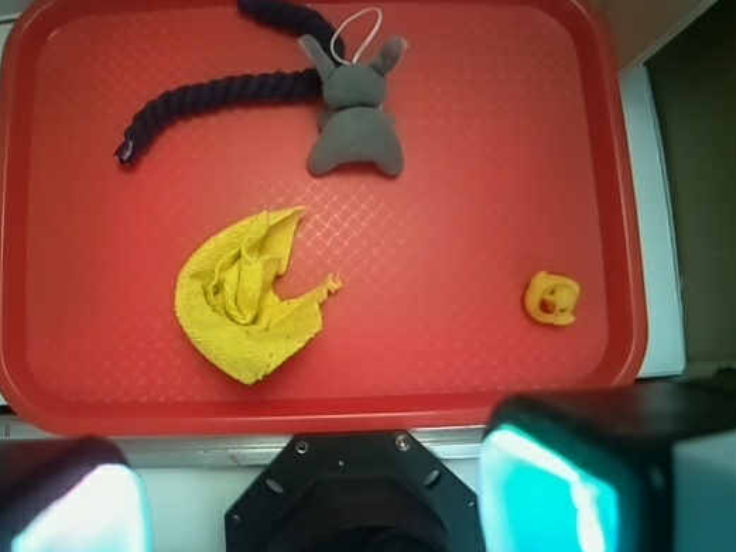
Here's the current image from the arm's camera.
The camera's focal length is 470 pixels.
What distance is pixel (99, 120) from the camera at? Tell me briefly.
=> Maybe 11.5 in.
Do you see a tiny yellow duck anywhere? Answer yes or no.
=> yes
